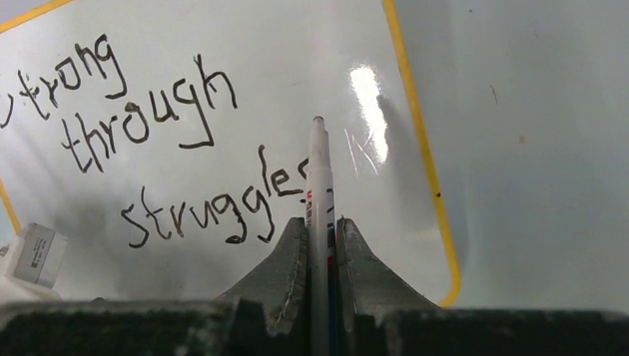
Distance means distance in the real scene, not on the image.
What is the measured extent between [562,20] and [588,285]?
10.71 inches

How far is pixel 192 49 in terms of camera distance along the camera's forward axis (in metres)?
0.29

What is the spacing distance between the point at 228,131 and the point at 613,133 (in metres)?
0.30

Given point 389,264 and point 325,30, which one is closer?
point 325,30

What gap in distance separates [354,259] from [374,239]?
186 mm

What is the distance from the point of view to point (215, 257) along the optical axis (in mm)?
323

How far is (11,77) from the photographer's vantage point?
0.34 metres

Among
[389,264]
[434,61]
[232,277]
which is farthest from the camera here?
[434,61]

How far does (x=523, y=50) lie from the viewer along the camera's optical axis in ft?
1.35

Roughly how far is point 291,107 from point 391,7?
8.6cm

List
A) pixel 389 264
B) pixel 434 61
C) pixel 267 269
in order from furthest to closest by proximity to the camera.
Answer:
1. pixel 434 61
2. pixel 389 264
3. pixel 267 269

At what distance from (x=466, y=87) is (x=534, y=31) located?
9.2cm

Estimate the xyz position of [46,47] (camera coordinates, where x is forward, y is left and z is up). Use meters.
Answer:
(0.321, 0.198, 0.097)

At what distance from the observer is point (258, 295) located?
0.270 feet

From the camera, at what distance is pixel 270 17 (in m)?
0.27

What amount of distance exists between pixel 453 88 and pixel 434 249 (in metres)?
0.21

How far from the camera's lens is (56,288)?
1.232ft

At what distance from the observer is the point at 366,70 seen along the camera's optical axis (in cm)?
26.2

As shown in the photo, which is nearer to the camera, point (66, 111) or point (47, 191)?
point (66, 111)

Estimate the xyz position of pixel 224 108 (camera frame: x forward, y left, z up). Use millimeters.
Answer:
(293, 61, 47)

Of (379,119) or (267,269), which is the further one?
(379,119)

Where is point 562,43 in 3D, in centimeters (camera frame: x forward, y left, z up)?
(39.8, -23.5, 12.8)

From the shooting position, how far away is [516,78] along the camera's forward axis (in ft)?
1.29
